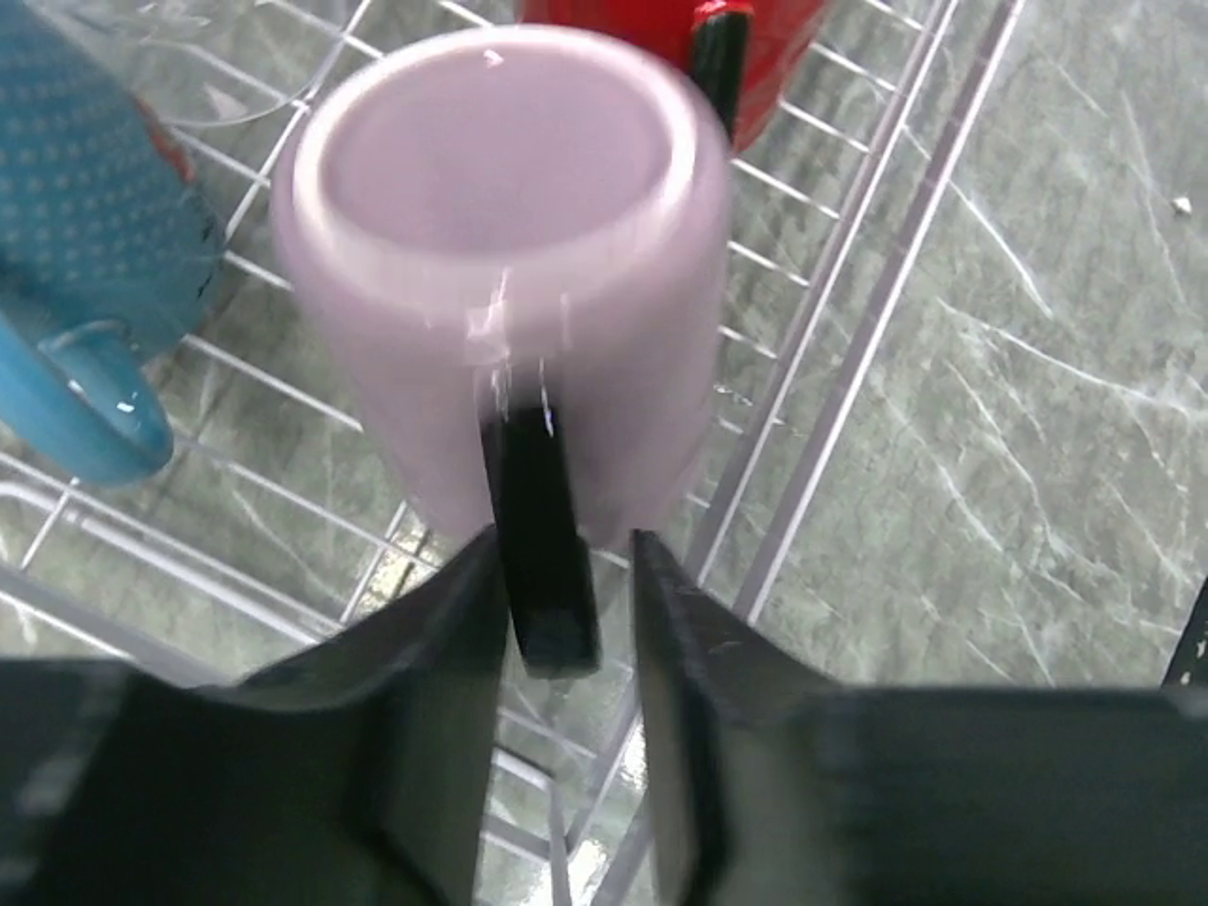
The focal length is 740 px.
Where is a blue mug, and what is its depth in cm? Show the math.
Pixel: (110, 236)
Edge pixels: (112, 78), (112, 484)
Size in pixels = 484 - 78 = 406 px
True size ≈ 9.4 cm
Depth = focal length × true size / size in pixels = 740 × 9.4 / 406 = 17.1 cm
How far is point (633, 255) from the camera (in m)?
0.13
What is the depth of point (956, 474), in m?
0.28
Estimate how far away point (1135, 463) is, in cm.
29.4
